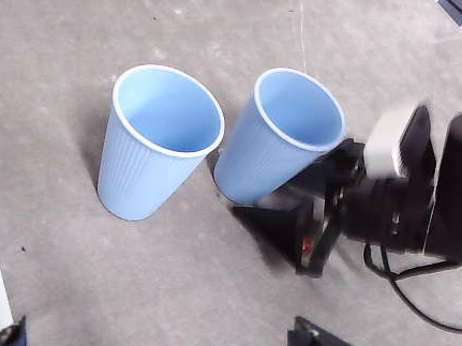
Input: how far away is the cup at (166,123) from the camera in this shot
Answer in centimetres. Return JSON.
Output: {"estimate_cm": 40.1}
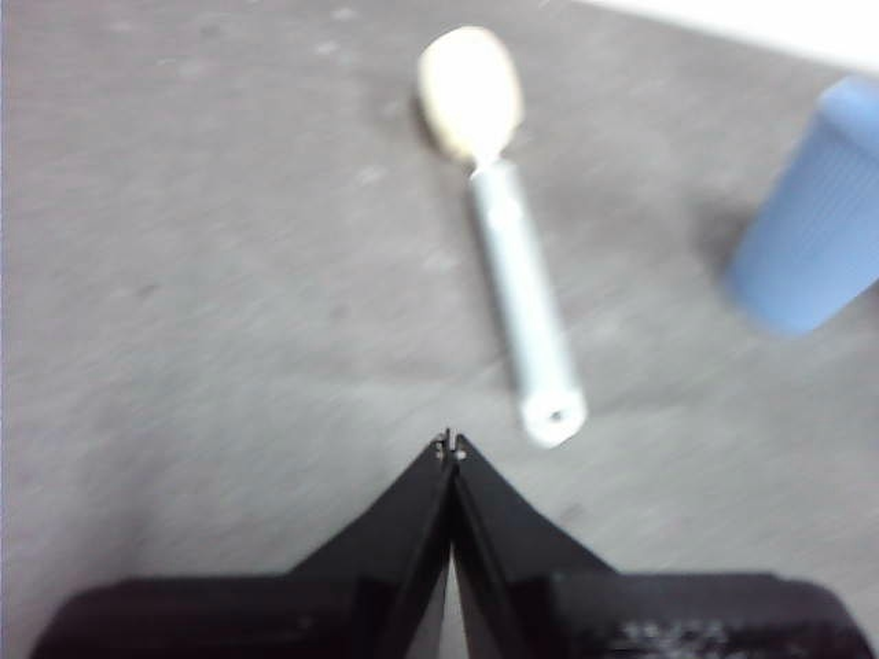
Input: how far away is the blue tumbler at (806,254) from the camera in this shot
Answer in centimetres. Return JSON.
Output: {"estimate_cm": 30.8}
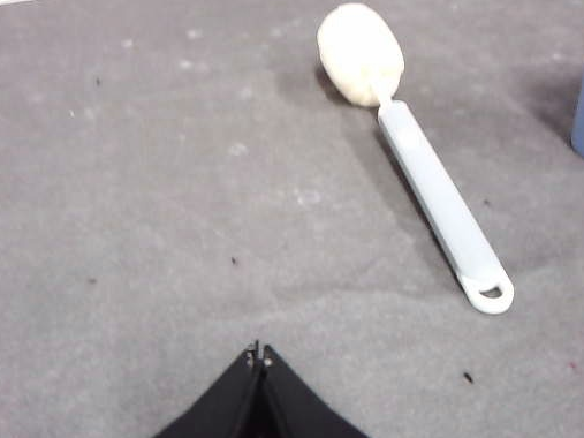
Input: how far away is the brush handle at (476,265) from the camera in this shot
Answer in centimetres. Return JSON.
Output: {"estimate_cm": 24.3}
